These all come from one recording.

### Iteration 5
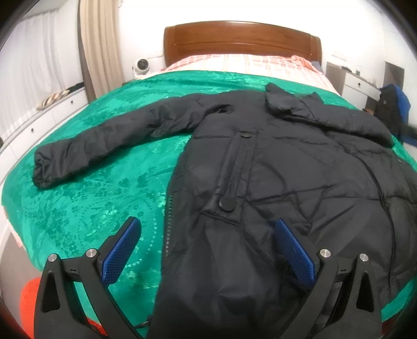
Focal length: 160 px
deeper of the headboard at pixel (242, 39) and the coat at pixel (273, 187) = The headboard.

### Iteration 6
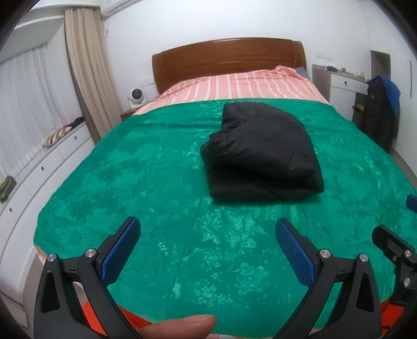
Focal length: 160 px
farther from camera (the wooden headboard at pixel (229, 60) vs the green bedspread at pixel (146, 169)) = The wooden headboard.
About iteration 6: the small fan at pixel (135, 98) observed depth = 1778 mm.
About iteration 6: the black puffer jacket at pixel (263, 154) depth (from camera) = 307 mm.
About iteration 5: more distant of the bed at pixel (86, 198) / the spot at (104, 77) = The spot at (104, 77).
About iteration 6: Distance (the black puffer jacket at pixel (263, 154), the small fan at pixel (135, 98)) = 2030 mm.
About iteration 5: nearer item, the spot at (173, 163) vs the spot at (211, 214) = The spot at (211, 214).
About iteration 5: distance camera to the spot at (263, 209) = 138 mm.
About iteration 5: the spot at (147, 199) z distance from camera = 182 mm.
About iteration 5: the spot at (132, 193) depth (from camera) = 189 mm.
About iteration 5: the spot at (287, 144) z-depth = 189 mm.
